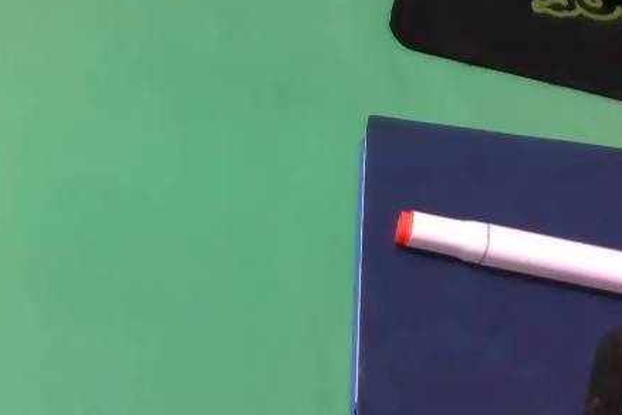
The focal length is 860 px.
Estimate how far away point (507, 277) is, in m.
0.38
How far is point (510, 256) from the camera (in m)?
0.38
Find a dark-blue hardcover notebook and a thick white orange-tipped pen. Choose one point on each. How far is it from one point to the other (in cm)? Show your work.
Dark-blue hardcover notebook: at (473, 363), depth ~ 36.3 cm
Thick white orange-tipped pen: at (486, 245), depth ~ 37.7 cm
Offset in the image plane ~ 4.9 cm
Depth offset = 37.7 - 36.3 = 1.4 cm
Total distance = sqrt(offset in the image plane**2 + depth offset**2) = sqrt(4.9**2 + 1.4**2) = 5.1 cm
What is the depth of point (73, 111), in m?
0.44
